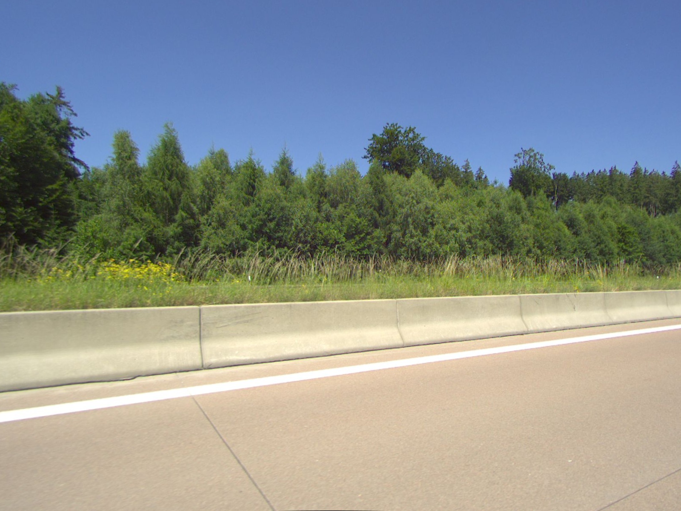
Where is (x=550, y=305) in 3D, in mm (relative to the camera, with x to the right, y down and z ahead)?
(5031, 1146, 10109)

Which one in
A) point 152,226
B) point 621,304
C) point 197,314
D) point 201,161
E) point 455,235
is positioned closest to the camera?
point 197,314

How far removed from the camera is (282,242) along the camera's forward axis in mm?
40761

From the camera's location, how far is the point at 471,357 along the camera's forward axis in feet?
21.5

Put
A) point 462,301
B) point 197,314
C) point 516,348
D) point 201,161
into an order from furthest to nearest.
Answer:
point 201,161 > point 462,301 > point 516,348 > point 197,314

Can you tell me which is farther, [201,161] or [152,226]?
[201,161]

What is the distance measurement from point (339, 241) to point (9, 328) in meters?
38.1

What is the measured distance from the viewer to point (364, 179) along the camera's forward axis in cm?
4584

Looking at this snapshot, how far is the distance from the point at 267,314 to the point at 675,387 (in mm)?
5441

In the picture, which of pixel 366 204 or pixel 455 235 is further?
pixel 455 235

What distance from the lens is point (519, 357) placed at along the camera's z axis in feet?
21.8

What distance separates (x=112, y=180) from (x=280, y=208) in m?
14.5

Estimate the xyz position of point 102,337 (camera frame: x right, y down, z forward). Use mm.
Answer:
(-2957, 984, 5164)

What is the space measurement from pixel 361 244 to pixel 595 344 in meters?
36.8

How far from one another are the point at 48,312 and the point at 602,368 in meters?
7.35

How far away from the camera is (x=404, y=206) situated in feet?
154

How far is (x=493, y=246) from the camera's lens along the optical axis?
5416 cm

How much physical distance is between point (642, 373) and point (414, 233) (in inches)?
1628

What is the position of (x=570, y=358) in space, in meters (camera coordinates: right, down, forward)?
(3.61, 1.56, 6.63)

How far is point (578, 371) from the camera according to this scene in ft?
19.3

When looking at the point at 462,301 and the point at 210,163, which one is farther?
the point at 210,163

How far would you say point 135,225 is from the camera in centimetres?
3419

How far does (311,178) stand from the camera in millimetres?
47808
